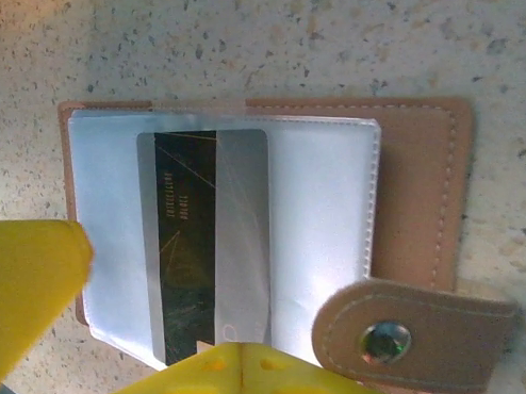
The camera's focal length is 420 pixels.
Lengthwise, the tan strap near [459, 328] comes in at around 1.7 inches.
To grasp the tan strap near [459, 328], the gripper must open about 0.9 inches.
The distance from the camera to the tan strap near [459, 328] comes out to 3.6 inches.
